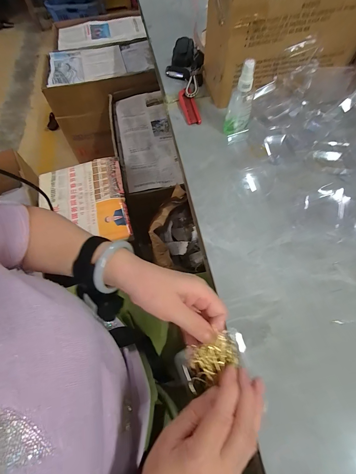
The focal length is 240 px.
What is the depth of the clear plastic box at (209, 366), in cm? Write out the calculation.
Edge pixels: (180, 379), (243, 339)
Physical size ~ 7.7 cm
Size in the image = sqrt((243 - 180)**2 + (379 - 339)**2) = 75 px
Depth = focal length * physical size / size in the image = 240 * 7.7 / 75 = 24.6 cm
